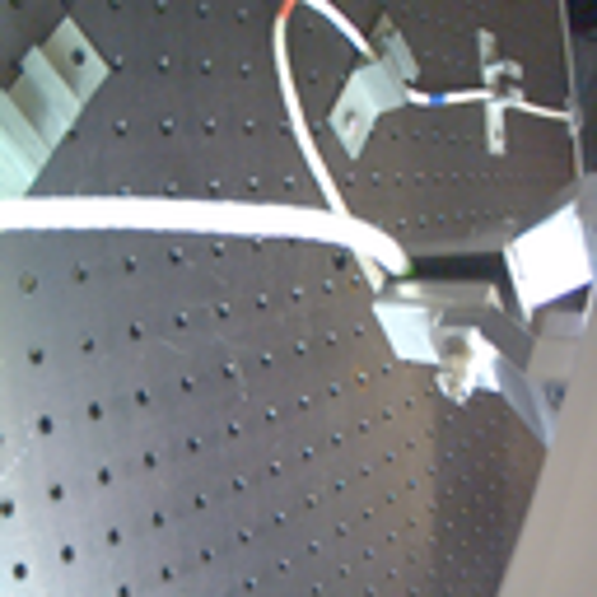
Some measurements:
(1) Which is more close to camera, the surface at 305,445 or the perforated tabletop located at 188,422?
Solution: It's the perforated tabletop located at 188,422.
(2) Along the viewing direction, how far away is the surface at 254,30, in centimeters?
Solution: Maybe 26.8 cm.
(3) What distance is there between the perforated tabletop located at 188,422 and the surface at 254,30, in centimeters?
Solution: It's about 16.9 cm.
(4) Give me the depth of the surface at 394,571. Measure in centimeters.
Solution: Roughly 35.7 cm.
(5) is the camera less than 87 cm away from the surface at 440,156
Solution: Yes
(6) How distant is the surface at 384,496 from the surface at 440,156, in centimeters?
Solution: About 20.5 cm apart.
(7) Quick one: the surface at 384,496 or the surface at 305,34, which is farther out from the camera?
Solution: The surface at 384,496 is deeper.
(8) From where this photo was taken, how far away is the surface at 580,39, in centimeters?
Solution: I'd estimate 60.6 cm.
